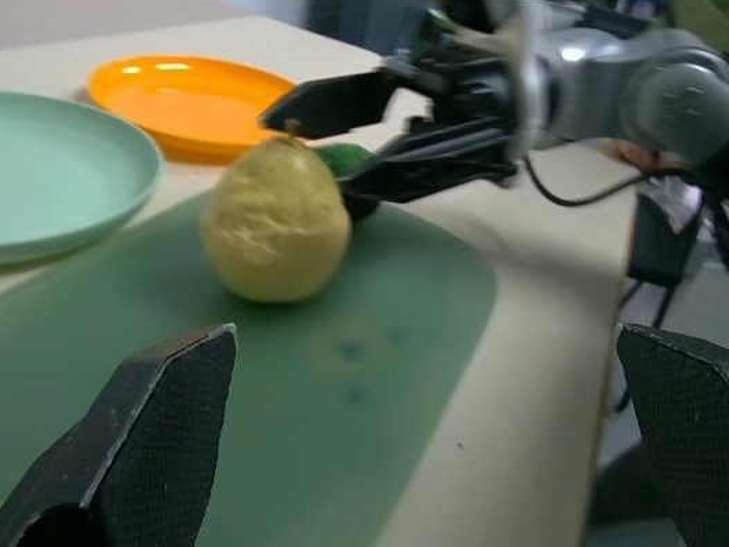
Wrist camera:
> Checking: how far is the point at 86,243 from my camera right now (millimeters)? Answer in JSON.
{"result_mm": 298}
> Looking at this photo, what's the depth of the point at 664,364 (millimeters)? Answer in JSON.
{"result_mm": 84}
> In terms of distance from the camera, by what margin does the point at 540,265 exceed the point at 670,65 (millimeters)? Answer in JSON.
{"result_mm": 109}
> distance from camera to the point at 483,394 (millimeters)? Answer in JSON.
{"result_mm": 272}
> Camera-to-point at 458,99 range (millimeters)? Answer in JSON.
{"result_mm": 272}
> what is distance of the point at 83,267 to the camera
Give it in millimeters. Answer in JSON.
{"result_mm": 289}
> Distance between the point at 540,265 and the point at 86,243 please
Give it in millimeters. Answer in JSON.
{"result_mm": 295}
